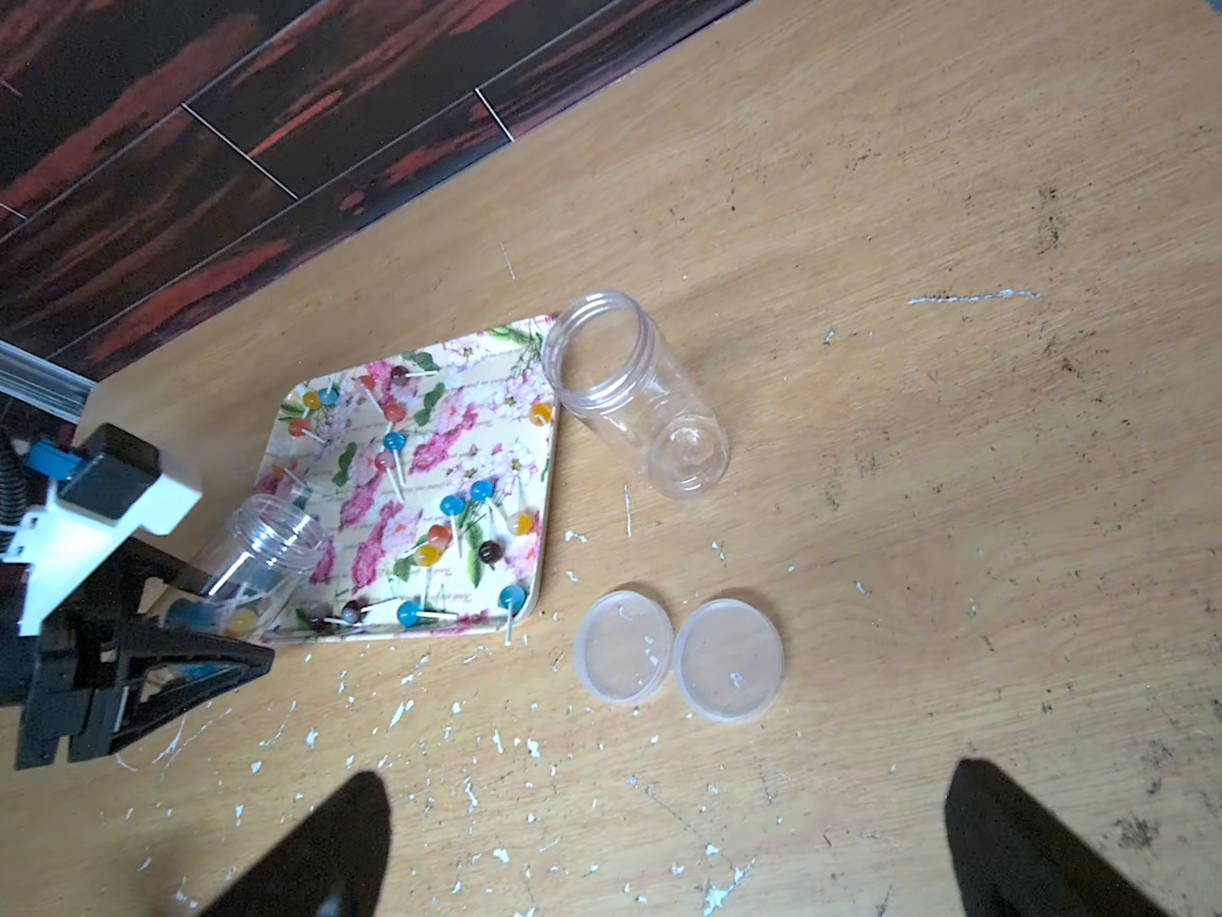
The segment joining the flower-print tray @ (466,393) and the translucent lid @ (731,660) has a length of 27.9 centimeters.
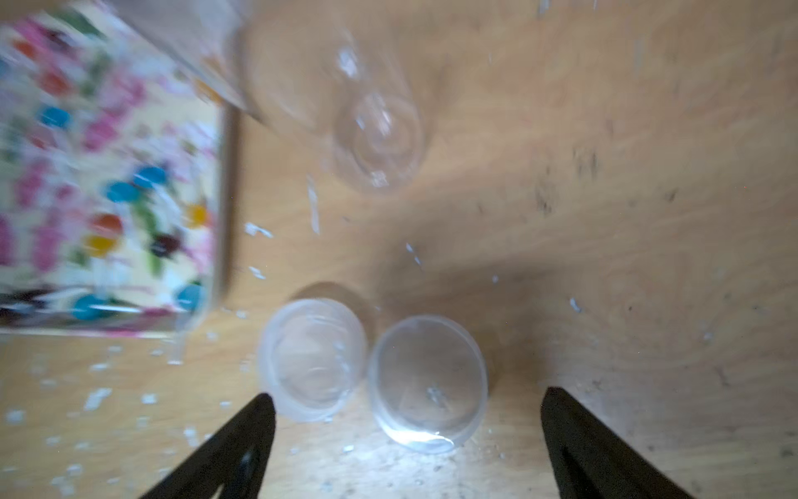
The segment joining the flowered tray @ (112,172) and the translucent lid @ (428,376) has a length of 24.2 centimeters.
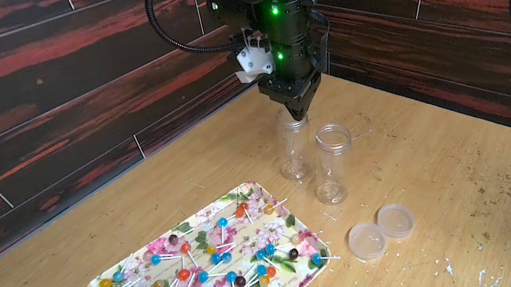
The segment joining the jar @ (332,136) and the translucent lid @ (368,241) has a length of 15.6 centimeters.
